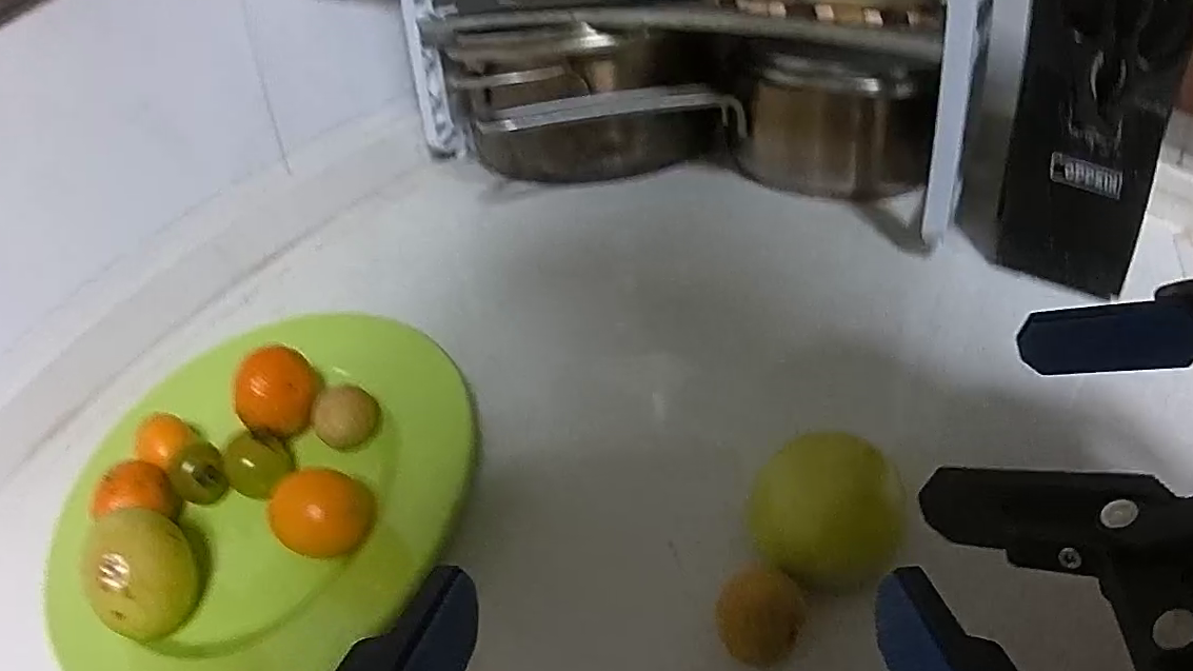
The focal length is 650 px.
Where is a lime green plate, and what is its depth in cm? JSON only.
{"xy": [276, 618], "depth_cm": 18.5}
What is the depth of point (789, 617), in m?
0.172
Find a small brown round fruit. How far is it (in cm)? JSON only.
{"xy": [762, 604], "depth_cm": 17.2}
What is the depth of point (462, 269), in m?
0.356
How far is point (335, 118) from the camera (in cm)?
41.0
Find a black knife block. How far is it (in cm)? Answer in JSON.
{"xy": [1113, 24], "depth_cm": 21.2}
